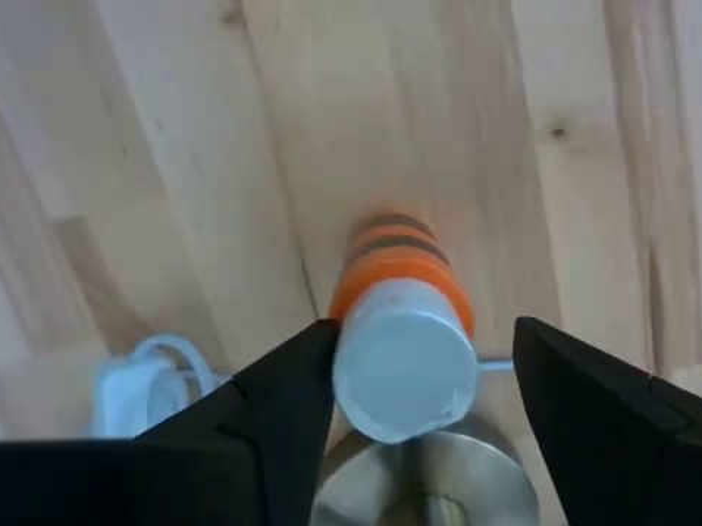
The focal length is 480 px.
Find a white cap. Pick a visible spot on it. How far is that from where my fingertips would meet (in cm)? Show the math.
Where the fingertips would meet: pixel (437, 342), depth ≈ 10.9 cm
White cap: pixel (404, 373), depth ≈ 9.0 cm
Forward = object depth - fingertip depth = 9.0 - 10.9 = -1.9 cm
Right of the fingertips ≈ -0.8 cm
Down from the fingertips ≈ 0.3 cm
Total distance = √(forward² + right² + down²) = √((-1.9)² + (-0.8)² + 0.3²) = 2.1 cm
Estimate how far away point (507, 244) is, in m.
0.182
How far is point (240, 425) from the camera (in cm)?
6.2
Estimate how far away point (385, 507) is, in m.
0.191
